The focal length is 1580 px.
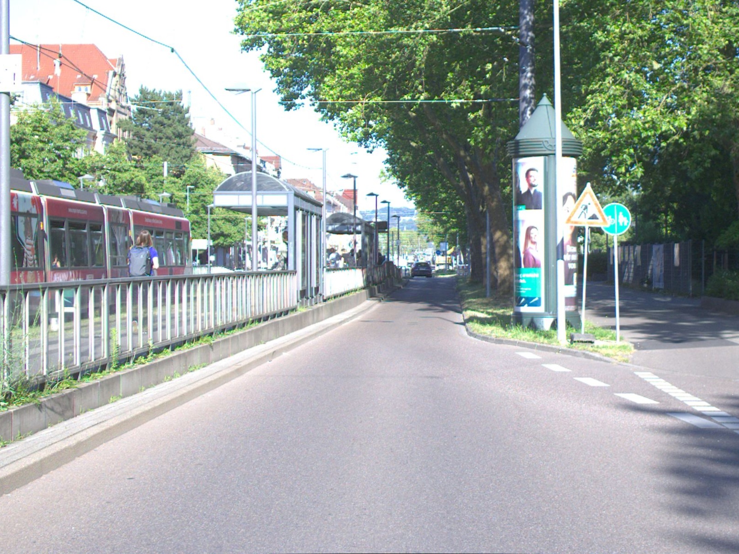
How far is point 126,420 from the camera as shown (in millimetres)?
15074

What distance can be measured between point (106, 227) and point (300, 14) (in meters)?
14.6

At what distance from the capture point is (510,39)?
47341 millimetres

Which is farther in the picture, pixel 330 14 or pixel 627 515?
pixel 330 14

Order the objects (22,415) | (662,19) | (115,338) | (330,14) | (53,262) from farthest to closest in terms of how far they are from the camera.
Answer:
(330,14)
(662,19)
(53,262)
(115,338)
(22,415)

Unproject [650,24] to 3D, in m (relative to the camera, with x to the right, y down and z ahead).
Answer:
(6.89, -6.17, 38.77)

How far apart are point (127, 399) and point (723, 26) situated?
2438 centimetres

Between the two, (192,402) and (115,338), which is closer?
(115,338)

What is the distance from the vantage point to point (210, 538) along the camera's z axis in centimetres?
943

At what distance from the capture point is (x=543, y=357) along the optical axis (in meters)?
28.9

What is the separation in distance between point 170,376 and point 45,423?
17.7 ft

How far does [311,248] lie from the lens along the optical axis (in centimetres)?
3739

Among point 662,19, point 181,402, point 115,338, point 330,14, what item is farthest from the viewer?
point 330,14

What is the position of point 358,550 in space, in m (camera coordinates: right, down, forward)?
(-0.06, 1.55, 9.01)

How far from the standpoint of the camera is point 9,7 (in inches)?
512

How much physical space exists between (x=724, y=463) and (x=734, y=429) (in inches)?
117

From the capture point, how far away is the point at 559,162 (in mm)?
35199

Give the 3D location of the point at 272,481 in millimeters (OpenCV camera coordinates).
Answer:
(-726, 1526, 11894)

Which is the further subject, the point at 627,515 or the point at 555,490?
the point at 555,490

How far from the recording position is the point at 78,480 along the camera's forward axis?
11.9 metres

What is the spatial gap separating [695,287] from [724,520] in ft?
160

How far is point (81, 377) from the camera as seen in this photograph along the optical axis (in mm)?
14370

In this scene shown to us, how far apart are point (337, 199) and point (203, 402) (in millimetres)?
29381
